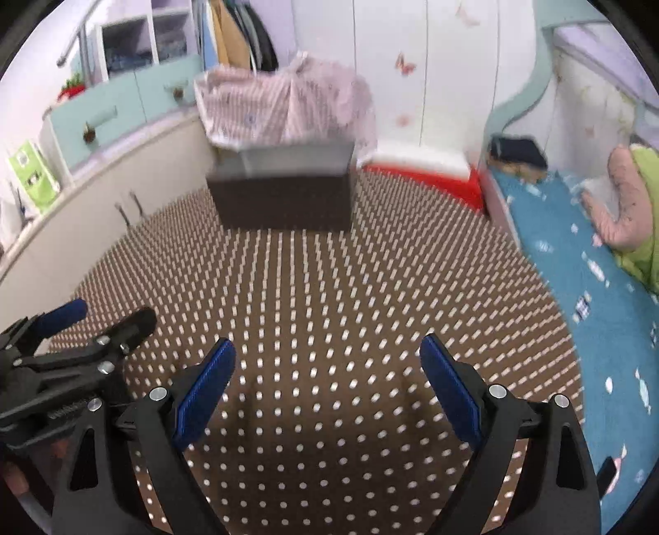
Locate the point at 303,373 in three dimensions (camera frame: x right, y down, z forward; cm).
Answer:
(-1.3, 6.3, 15.3)

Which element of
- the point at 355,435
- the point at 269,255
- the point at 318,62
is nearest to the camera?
the point at 355,435

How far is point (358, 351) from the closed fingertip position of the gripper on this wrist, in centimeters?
4.1

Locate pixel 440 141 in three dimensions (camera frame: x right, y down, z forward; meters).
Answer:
(0.686, -0.787, 1.256)

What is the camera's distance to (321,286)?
0.204m

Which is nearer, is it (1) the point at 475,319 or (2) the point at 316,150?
(1) the point at 475,319

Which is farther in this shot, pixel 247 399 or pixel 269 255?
pixel 269 255

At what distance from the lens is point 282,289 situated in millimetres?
203

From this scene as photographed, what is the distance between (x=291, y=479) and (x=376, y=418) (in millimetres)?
61

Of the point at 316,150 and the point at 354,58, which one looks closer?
the point at 316,150

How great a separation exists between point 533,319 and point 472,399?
15.3cm

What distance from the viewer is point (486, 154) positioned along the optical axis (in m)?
1.081

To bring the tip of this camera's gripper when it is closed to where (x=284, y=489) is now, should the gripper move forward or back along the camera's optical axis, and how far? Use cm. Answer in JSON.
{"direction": "back", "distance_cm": 2.8}

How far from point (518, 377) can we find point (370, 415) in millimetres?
109

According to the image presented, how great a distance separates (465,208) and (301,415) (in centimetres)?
28.0

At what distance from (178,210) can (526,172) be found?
141.4 centimetres

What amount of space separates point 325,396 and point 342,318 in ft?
0.195

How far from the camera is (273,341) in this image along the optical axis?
17.1 cm

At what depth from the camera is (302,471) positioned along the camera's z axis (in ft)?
0.359

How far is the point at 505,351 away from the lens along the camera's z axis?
144mm

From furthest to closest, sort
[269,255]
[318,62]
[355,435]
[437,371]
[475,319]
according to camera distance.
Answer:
[318,62] → [269,255] → [475,319] → [355,435] → [437,371]

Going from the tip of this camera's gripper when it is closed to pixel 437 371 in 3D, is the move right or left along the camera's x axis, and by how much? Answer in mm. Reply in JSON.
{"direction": "right", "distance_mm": 47}

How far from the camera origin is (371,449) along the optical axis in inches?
4.56

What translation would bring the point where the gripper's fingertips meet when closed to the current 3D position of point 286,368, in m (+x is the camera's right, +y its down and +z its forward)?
(-0.026, 0.025, 0.027)

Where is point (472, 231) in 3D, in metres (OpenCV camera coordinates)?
(0.159, -0.046, 0.238)

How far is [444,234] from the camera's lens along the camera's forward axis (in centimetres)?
23.7

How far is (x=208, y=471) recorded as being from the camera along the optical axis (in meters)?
0.107
